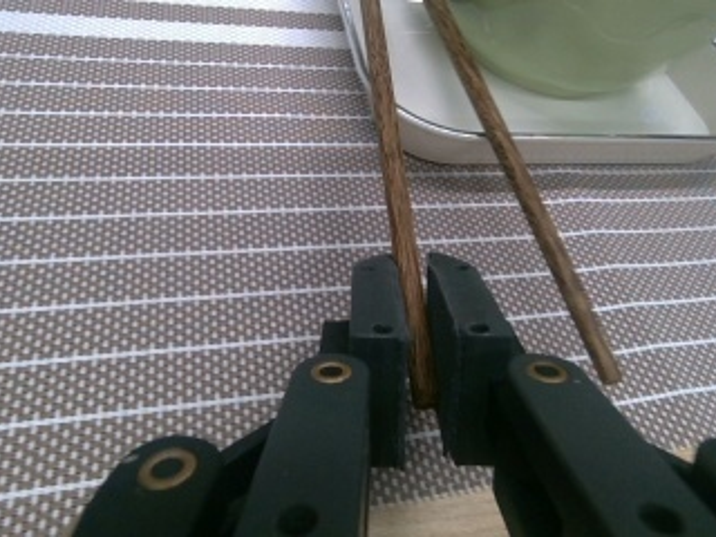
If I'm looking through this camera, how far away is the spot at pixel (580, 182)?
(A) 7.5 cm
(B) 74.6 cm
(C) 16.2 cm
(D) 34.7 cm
(C)
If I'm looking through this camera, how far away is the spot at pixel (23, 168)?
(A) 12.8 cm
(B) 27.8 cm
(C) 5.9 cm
(A)
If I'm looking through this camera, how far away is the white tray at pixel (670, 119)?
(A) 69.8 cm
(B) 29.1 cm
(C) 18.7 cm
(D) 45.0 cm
(C)
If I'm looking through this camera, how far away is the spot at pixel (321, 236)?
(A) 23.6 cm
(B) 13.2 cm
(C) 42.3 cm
(B)
